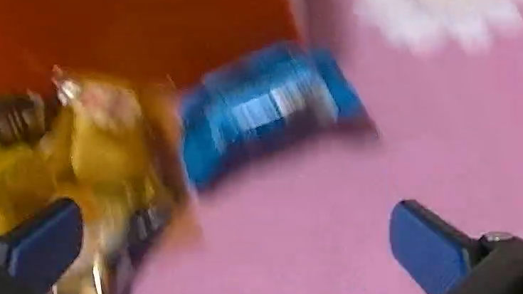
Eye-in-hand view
The yellow chip bag seen at (x=62, y=171) is the destination. Which way should the blue packet be pushed: left or right?
(a) left (b) right
a

Is the blue packet less than 9.9cm wide from edge to edge?
(a) Yes (b) No
a

Direction in the image for moving the blue packet to the yellow chip bag seen at (x=62, y=171)? Pick up or down.
(a) down (b) up
a

